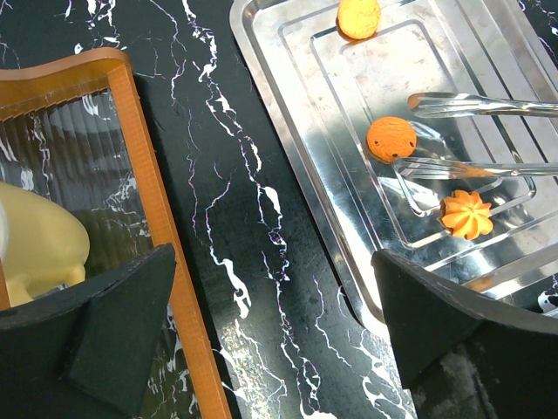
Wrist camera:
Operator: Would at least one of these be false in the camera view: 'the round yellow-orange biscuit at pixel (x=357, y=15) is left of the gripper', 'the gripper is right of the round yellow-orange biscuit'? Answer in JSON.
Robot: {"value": "yes"}
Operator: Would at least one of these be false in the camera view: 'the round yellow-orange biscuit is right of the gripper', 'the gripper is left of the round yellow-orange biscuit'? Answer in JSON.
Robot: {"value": "no"}
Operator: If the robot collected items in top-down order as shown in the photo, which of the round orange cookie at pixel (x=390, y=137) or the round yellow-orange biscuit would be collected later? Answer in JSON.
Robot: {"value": "the round orange cookie"}
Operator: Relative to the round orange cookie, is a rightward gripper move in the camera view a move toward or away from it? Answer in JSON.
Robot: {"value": "toward"}
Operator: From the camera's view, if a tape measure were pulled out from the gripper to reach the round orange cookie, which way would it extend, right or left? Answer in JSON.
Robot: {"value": "right"}
